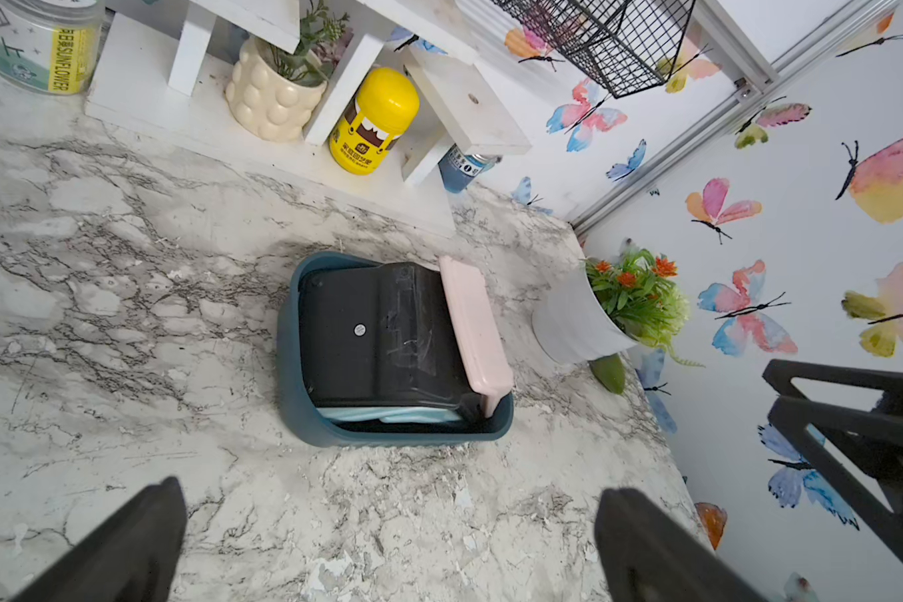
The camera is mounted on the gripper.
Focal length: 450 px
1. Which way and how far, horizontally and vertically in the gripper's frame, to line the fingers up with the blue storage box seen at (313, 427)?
left: 5.7 cm, then down: 17.7 cm
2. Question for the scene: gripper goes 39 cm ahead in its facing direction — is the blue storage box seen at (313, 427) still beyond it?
no
